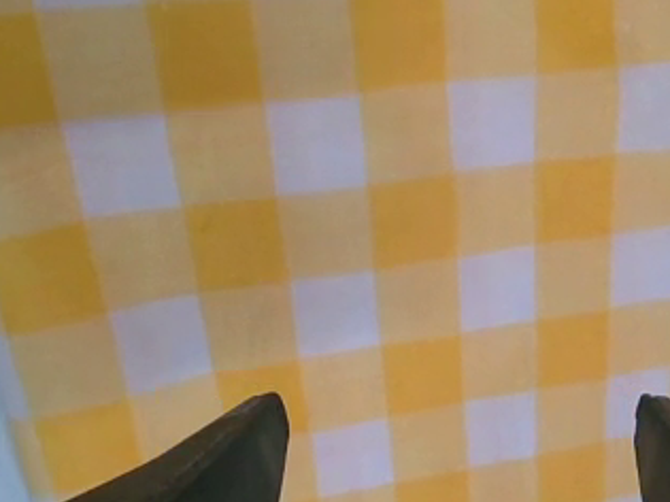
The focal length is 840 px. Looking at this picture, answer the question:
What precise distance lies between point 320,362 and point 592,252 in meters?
0.090

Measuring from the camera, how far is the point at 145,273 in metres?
0.237

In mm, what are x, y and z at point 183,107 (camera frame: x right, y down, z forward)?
(-37, -36, 224)

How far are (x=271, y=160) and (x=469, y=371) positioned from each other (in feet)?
0.297

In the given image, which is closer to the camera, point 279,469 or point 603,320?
point 279,469

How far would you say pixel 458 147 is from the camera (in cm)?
23.6

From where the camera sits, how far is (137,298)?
23.9cm

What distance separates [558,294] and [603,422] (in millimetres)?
54

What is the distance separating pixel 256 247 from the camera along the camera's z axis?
0.784ft

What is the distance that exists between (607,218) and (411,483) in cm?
10.8

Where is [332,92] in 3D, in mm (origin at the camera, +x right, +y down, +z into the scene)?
(0, -42, 227)

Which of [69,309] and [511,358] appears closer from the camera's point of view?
[69,309]

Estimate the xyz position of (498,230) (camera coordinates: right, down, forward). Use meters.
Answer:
(0.049, -0.006, 0.246)

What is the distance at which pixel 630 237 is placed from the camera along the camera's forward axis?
25.2 cm

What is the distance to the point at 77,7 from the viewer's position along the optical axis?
0.214 m

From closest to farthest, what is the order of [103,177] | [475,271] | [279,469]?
1. [279,469]
2. [103,177]
3. [475,271]

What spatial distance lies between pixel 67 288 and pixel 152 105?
5.4 centimetres

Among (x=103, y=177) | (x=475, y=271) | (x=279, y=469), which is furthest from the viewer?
(x=475, y=271)

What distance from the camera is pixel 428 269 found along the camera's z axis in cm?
24.8

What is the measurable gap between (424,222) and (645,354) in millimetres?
92

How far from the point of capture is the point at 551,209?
24.6 centimetres

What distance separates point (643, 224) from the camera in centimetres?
25.1

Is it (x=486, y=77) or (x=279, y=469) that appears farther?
(x=486, y=77)
